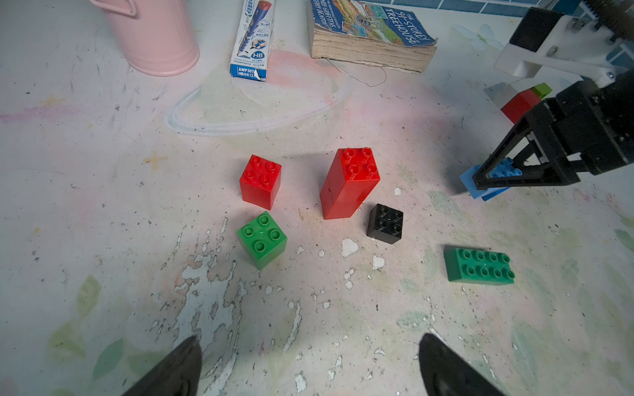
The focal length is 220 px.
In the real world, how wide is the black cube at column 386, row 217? 4 centimeters
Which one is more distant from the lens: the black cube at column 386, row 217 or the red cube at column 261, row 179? the black cube
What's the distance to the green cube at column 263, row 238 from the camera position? 19 centimeters
